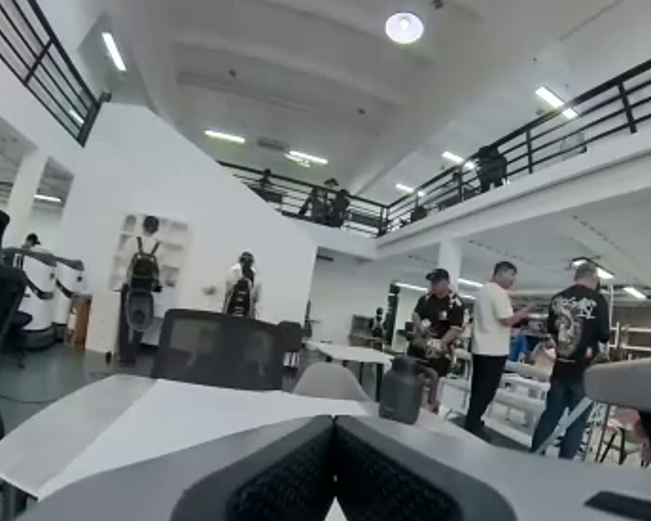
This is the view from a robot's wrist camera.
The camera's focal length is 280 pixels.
Which of the two, point x=409, y=287 or point x=97, y=190, is further from the camera? Point x=409, y=287
Point x=313, y=381 closer than 0.9 m to the lens? No
How far back from the lens is point x=324, y=281? (in metres) 6.34 m
Now determine: point x=379, y=258 or point x=309, y=156, which is farther from the camera? Point x=309, y=156
How far from point x=409, y=287 is point x=324, y=281? (in metres) 2.05 m
Is point x=466, y=33 nearer than 3 m to the camera or not? No
